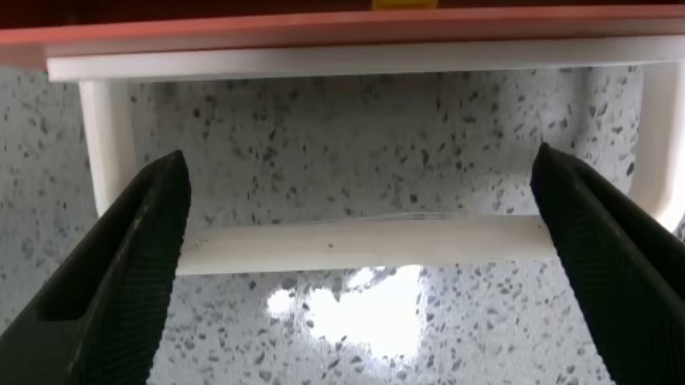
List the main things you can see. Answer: White handle, red-orange edge, two black gripper fingers, speckled floor
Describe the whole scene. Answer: Two black gripper fingers reach in from the lower left and lower right towards a white, roughly rectangular handle. The handle is joined to something with a red-orange edge along the top, where a bit of yellow also shows. Behind it is a grey speckled surface with a bright reflection.
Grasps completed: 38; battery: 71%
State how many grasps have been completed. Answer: 38 grasps
Camera distance of the white loop handle located at 363,242? Answer: 118 mm
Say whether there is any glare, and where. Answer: Yes, on the speckled surface at the bottom centre
